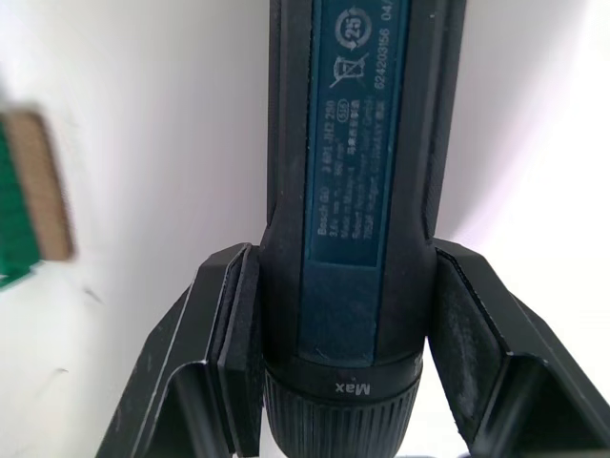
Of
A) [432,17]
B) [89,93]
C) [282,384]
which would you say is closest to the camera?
[432,17]

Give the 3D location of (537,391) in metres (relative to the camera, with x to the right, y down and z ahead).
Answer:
(0.035, 0.025, 0.057)

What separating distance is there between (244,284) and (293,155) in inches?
1.04

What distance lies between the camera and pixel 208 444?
0.06 metres

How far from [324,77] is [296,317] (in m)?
0.04

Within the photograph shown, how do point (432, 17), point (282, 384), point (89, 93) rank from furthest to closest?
point (89, 93)
point (282, 384)
point (432, 17)

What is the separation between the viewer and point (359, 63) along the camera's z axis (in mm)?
62

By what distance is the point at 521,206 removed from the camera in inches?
3.87

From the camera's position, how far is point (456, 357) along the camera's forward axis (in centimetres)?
7.2

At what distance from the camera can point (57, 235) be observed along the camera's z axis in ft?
0.41

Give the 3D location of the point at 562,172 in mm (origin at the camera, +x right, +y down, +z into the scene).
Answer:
(65, -14, 94)

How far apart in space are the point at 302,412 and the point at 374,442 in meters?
0.02

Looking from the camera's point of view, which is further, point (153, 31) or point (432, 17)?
point (153, 31)

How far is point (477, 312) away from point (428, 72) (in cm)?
4.2

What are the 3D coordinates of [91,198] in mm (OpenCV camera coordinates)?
(-69, -9, 120)

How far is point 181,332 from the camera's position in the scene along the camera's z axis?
0.06 m

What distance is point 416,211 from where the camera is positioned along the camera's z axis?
0.07 m

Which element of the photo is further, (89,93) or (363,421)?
(89,93)

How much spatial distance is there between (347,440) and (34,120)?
12.6cm

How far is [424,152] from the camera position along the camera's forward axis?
6.6cm

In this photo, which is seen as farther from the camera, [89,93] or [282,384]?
[89,93]

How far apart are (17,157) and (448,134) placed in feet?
0.42

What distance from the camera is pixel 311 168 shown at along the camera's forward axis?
67 millimetres
